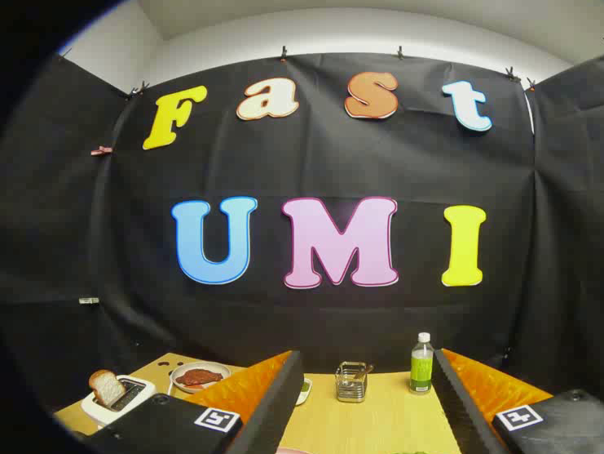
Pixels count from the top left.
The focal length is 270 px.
Q: Which one is deeper in the image, the green bottle at <421, 363> or the wooden table at <365, 431>?
A: the green bottle
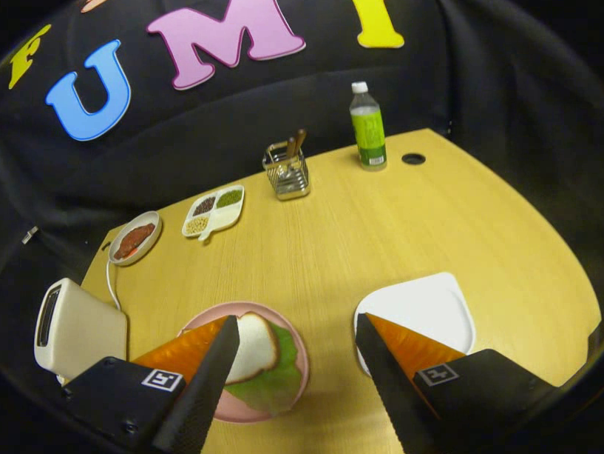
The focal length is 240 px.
Q: Which one is deeper in the image, the leafy greens at <279, 384> or the spot at pixel <113, 123>?
A: the spot at pixel <113, 123>
